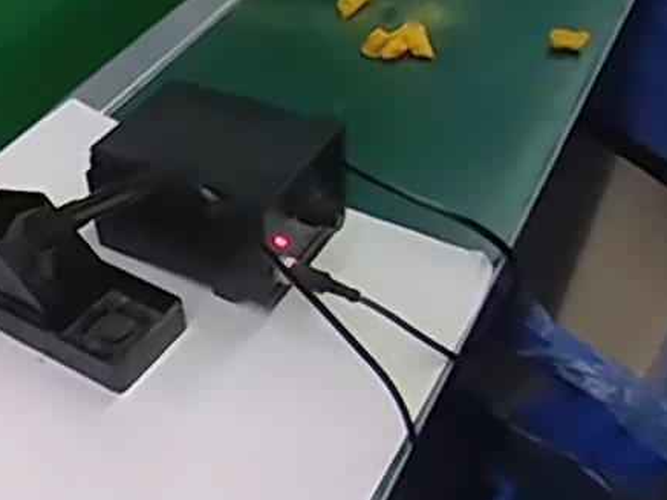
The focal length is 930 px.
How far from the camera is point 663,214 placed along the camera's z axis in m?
1.325

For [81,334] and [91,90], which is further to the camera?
[91,90]

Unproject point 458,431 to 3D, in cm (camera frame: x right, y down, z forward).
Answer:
(13.9, 20.4, 103.8)

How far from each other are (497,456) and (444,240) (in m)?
0.456

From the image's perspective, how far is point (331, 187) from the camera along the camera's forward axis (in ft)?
2.157

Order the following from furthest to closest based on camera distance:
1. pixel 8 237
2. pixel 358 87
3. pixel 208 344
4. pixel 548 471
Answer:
pixel 548 471 > pixel 358 87 > pixel 208 344 > pixel 8 237

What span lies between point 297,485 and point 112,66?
672 mm

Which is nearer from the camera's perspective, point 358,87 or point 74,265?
point 74,265

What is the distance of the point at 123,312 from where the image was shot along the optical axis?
2.006 ft

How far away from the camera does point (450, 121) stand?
0.938m

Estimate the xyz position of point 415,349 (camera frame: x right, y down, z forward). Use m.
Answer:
(0.052, 0.064, 0.595)

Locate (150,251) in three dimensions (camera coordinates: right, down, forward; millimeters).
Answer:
(-125, 1, 633)

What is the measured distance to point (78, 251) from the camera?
23.47 inches

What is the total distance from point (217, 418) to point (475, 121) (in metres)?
0.433

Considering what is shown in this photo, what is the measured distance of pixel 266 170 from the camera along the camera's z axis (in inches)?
23.61

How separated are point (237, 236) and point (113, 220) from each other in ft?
0.322

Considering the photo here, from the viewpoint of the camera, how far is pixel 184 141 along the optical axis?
597 millimetres

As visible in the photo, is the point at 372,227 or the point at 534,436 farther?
the point at 534,436

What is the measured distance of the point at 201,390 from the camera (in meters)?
0.649

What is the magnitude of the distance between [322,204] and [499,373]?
1.325ft

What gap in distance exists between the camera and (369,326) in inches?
23.47

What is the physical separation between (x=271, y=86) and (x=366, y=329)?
42.0cm

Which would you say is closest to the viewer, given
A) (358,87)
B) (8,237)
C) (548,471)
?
(8,237)
